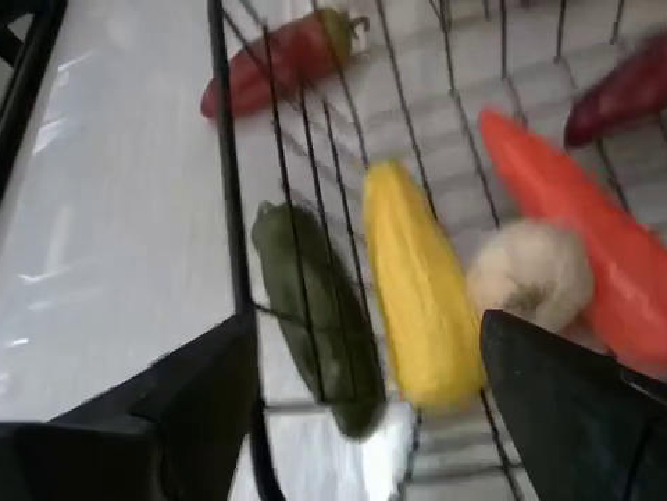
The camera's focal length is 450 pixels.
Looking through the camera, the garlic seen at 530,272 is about 16.8 centimetres away.
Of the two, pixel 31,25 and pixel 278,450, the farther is pixel 31,25.
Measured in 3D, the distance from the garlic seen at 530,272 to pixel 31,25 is 60.0 centimetres.
